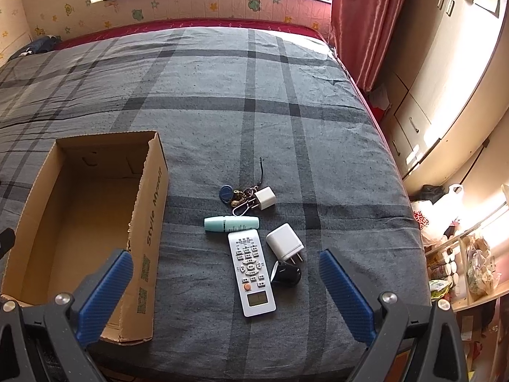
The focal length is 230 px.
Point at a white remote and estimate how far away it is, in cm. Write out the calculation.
Pixel: (251, 274)
Edges: (235, 276), (266, 269)
Span in the image = √((266 − 235)² + (276 − 269)²) = 32 px
Actual span ≈ 4.7 cm
Distance from the camera = focal length × actual span ÷ span in the image = 230 × 4.7 ÷ 32 = 33.8 cm
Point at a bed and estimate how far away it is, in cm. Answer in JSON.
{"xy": [268, 107], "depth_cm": 54.6}
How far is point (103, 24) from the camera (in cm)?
103.0
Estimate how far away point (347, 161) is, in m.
0.45
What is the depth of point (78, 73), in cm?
67.1
